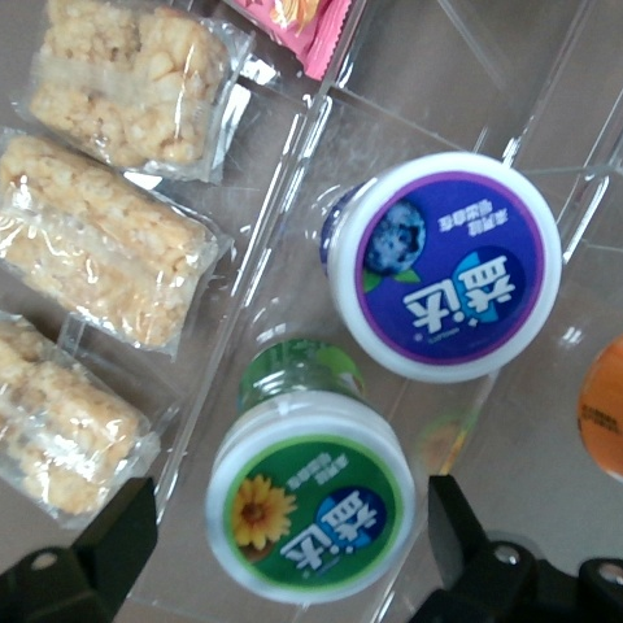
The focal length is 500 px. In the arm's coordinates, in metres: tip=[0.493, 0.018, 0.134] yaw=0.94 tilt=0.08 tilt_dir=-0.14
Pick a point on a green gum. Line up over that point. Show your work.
Green gum: at (309, 510)
Spot straight below the gripper: (296, 484)
Gap right in the picture ≈ 0.005 m
Gap up in the picture ≈ 0.009 m (measured in the arm's xy plane; from this camera angle, the point appears below the landing spot)
Picture right, in the arm's axes = (cos(yaw), sin(yaw)) = (cos(0.94), sin(0.94)) = (0.590, 0.808)
Picture up, in the arm's axes = (-sin(yaw), cos(yaw)) = (-0.808, 0.590)
Move = gap right * picture right + gap up * picture up = 0.005 * (0.590, 0.808) + 0.009 * (-0.808, 0.590) = (-0.004, 0.009) m
New position = tip + move = (0.493, 0.018) + (-0.004, 0.009) = (0.489, 0.027) m
Distance to move = sqrt((-0.004)^2 + 0.009^2) = 0.010 m
Lined up before the move (within 0.02 m)? 0.010 < 0.02, so yes
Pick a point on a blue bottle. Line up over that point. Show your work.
Blue bottle: at (445, 264)
Spot straight below the gripper: (296, 484)
Gap right in the picture ≈ 0.037 m
Gap up in the picture ≈ 0.069 m
Picture right, in the arm's axes = (cos(yaw), sin(yaw)) = (cos(0.94), sin(0.94)) = (0.590, 0.808)
Picture up, in the arm's axes = (-sin(yaw), cos(yaw)) = (-0.808, 0.590)
Move = gap right * picture right + gap up * picture up = 0.037 * (0.590, 0.808) + 0.069 * (-0.808, 0.590) = (-0.034, 0.071) m
New position = tip + move = (0.493, 0.018) + (-0.034, 0.071) = (0.459, 0.089) m
Distance to move = sqrt((-0.034)^2 + 0.071^2) = 0.079 m
Lined up before the move (within 0.02 m)? 0.079 >= 0.02, so no
